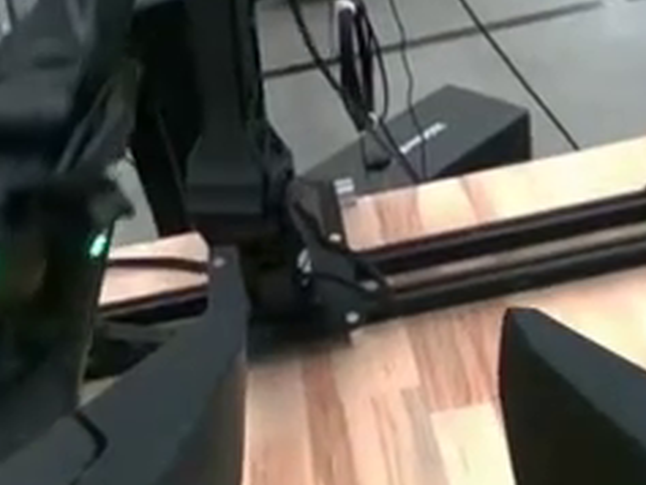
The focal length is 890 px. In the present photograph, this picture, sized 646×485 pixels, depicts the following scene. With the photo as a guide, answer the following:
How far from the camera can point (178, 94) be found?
1.10 m

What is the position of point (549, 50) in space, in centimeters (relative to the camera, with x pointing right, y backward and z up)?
(71.7, -281.3, 61.4)

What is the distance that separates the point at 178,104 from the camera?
1.12 metres

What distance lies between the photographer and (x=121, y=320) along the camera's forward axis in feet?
2.47

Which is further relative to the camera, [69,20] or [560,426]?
[69,20]

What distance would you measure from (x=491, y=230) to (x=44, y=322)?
1.448 ft

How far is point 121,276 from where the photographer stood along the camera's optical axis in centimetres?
82.5

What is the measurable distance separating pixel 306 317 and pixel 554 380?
626mm

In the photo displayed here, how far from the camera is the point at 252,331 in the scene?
711 mm

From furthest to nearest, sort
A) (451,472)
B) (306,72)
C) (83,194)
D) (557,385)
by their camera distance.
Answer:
1. (306,72)
2. (451,472)
3. (83,194)
4. (557,385)

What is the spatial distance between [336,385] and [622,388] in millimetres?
601

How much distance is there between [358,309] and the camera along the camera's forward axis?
27.83 inches

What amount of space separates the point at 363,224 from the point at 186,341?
2.391ft

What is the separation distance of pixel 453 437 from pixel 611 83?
2208mm

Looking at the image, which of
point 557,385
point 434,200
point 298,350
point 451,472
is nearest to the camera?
point 557,385

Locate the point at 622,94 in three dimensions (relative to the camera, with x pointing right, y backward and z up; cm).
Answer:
(85.4, -253.9, 42.7)

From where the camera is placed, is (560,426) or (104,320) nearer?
(560,426)

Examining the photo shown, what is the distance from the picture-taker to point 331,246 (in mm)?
726

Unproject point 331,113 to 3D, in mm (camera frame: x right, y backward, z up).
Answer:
(23, -2682, 396)

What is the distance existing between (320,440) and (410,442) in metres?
0.06

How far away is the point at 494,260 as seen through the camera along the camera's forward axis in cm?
73.7

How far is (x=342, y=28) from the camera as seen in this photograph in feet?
5.12

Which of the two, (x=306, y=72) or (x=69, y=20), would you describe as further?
(x=306, y=72)
